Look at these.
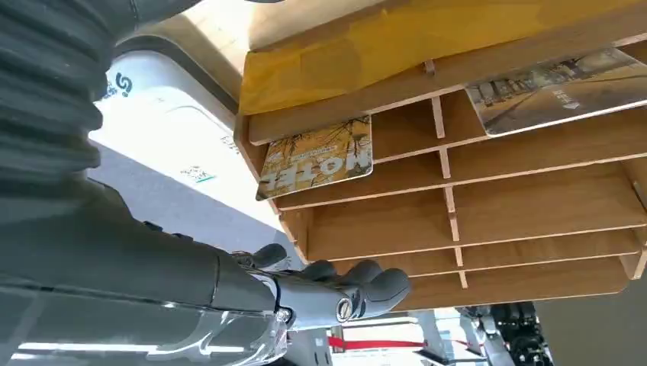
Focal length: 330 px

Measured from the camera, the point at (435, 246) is 20.7 cm away.
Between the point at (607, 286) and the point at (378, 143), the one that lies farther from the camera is the point at (607, 286).
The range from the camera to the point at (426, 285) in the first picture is 24.7 cm.
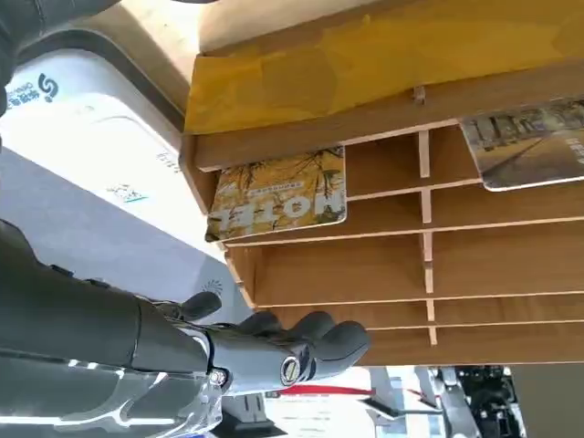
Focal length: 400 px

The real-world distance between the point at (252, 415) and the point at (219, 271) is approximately 54.5 cm.
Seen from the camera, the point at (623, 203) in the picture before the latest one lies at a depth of 18.4 cm.
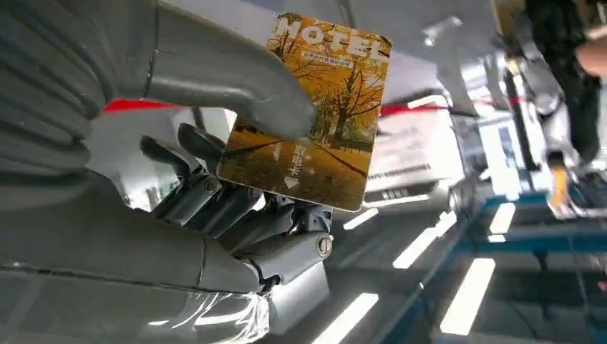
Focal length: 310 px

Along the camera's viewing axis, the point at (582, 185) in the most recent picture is 157.3 cm out.
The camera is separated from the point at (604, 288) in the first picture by 20.8 cm.
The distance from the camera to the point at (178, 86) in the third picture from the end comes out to 19.0 cm.
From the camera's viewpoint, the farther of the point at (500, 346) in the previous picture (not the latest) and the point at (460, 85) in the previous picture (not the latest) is the point at (500, 346) in the previous picture (not the latest).
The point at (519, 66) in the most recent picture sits 154.3 cm from the camera.
